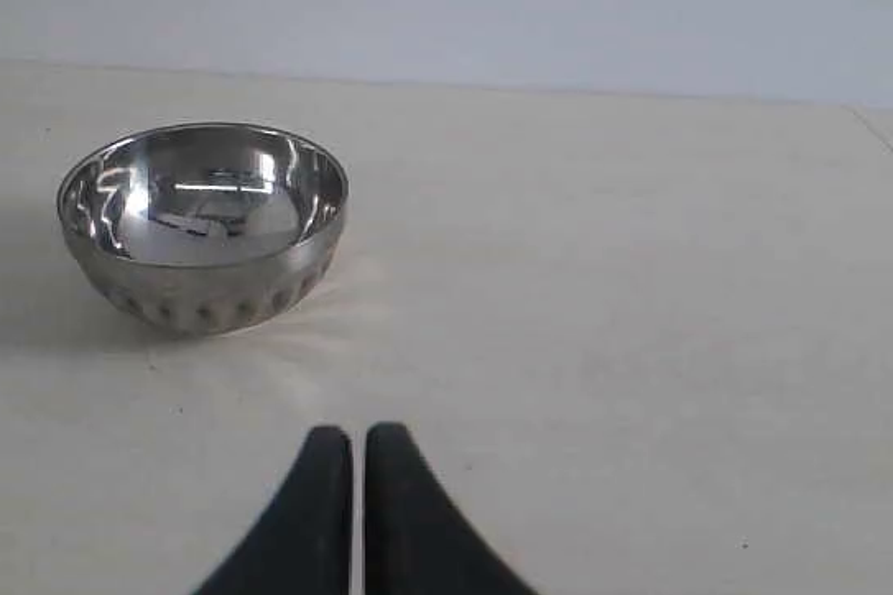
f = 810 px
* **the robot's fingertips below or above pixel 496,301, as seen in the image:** Below.
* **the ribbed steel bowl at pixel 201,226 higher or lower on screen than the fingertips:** Higher.
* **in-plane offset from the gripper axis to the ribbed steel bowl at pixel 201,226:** Left by 83 mm / down by 59 mm.
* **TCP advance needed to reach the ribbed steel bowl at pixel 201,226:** 312 mm.
